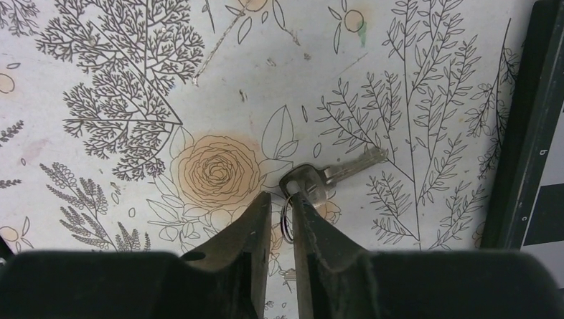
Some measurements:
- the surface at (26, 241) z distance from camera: 14.8 centimeters
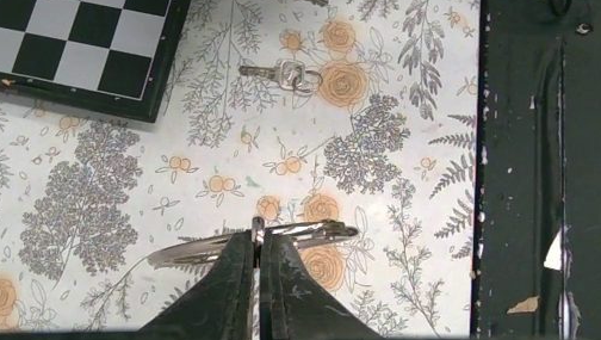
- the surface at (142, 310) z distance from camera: 36.7 centimeters
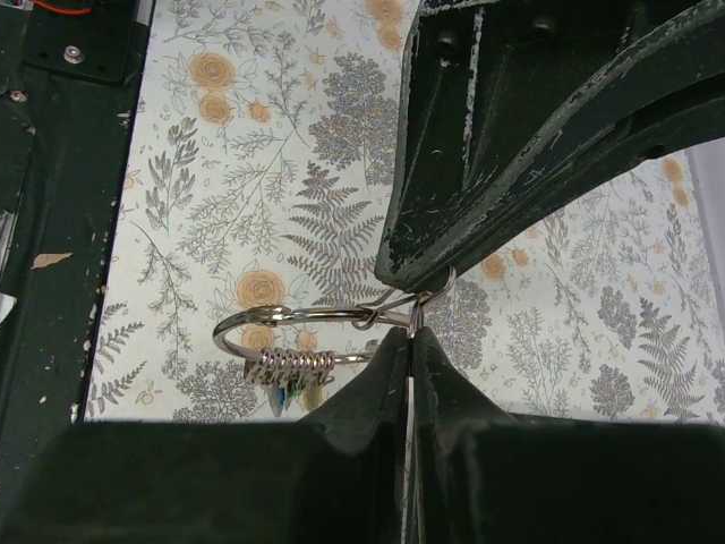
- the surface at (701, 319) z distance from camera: 58.8 centimeters
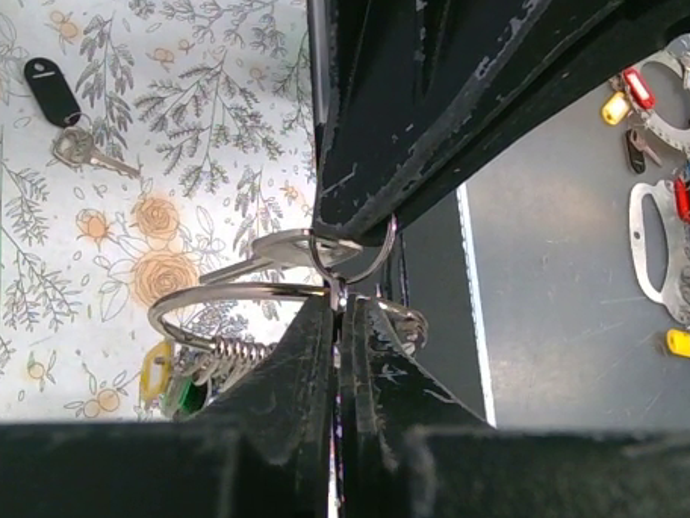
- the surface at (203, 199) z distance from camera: 43.4 centimeters
